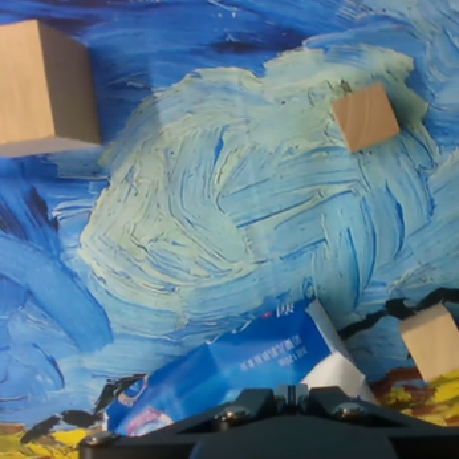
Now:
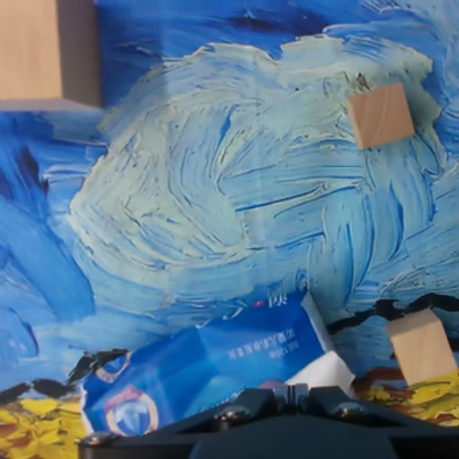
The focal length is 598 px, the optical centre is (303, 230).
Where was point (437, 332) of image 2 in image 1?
[447, 325]
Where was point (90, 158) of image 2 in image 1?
[94, 192]
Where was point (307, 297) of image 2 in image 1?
[314, 304]
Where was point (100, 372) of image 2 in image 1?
[121, 397]
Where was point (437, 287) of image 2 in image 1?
[445, 281]
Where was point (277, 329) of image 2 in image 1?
[284, 337]
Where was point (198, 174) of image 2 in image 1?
[197, 195]
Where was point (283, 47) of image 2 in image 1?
[266, 64]
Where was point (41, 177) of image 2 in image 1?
[51, 215]
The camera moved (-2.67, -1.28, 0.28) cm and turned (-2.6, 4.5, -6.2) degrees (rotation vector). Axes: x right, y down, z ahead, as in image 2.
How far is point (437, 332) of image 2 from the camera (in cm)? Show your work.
Same point in image 1: (447, 325)
Lens distortion: small
Without the rotation = (447, 325) rotated by (2.6, -4.5, 6.2) degrees = (388, 308)
Shift in x = 388 − 437 = -49 px
Pixels from centre = 388 − 303 = 85 px
Depth = (focal length × move right − pixels from centre × move ahead) / shift = (598 × (-2.67) − 85 × 0.28) / (-49) = (-1596.66 − 23.8) / (-49) = -1620.46 / (-49) = 33.1 cm
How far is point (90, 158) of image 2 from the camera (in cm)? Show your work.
Same point in image 1: (94, 192)
Lens distortion: small
Without the rotation = (94, 192) rotated by (2.6, -4.5, 6.2) degrees = (46, 137)
Shift in x = 46 − 90 = -44 px
Pixels from centre = 46 − 303 = -257 px
Depth = (focal length × move right − pixels from centre × move ahead) / shift = (598 × (-2.67) − (-257) × 0.28) / (-44) = (-1596.66 − (-71.96)) / (-44) = -1524.7 / (-44) = 34.7 cm
